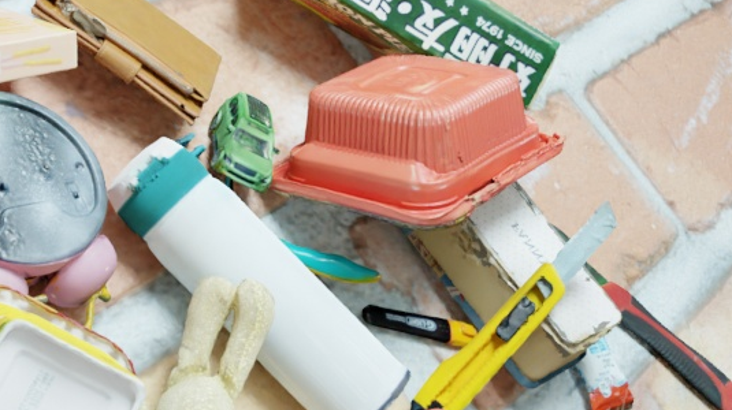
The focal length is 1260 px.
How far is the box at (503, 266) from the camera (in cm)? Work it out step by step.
Edge pixels: (468, 216), (577, 360)
True size ~ 13.6 cm
Size in pixels = sqrt((577 - 468)**2 + (360 - 216)**2) = 181 px
Distance = focal length * true size / size in pixels = 1260 * 13.6 / 181 = 94.7 cm
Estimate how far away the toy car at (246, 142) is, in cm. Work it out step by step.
Edge pixels: (242, 92), (242, 187)
True size ~ 6.6 cm
Size in pixels = 187 - 92 = 95 px
Distance = focal length * true size / size in pixels = 1260 * 6.6 / 95 = 87.5 cm
